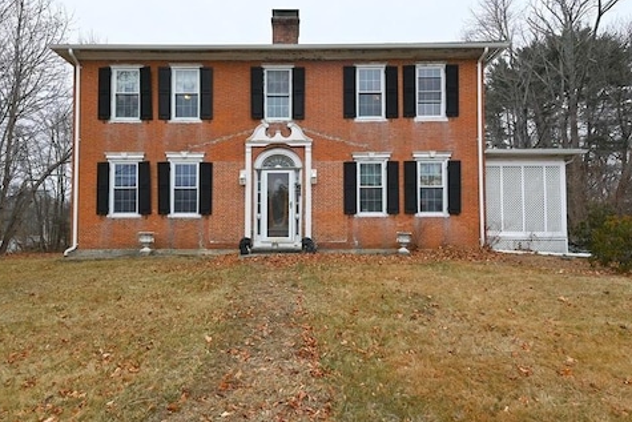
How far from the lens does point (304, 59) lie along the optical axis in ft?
46.2

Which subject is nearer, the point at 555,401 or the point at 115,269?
the point at 555,401

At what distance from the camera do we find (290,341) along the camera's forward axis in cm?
596

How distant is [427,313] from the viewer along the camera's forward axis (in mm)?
7153

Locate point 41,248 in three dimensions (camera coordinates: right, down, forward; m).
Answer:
(-13.86, 1.87, 25.61)

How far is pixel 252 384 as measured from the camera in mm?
4800

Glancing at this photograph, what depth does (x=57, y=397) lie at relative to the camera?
15.2 feet

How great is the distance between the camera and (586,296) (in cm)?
831

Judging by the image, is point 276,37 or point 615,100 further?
point 615,100

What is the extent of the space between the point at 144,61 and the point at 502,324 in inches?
460

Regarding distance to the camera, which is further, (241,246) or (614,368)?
(241,246)

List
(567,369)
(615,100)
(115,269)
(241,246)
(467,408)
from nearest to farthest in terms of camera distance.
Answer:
(467,408) → (567,369) → (115,269) → (241,246) → (615,100)

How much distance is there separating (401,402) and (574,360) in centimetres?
219

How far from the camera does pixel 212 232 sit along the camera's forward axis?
14.0 metres

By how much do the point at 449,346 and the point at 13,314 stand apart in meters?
6.02

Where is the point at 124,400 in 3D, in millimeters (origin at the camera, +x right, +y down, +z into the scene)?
(-1673, 1642, 4509)

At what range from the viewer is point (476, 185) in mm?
14222

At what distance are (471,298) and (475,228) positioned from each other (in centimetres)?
657

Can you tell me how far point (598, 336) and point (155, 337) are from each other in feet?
17.2

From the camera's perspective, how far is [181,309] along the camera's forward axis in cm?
737

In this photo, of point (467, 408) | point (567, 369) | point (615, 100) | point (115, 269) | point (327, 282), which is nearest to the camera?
point (467, 408)

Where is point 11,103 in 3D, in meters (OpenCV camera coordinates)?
(-12.33, -4.36, 20.15)

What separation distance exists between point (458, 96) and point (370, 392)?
36.6ft
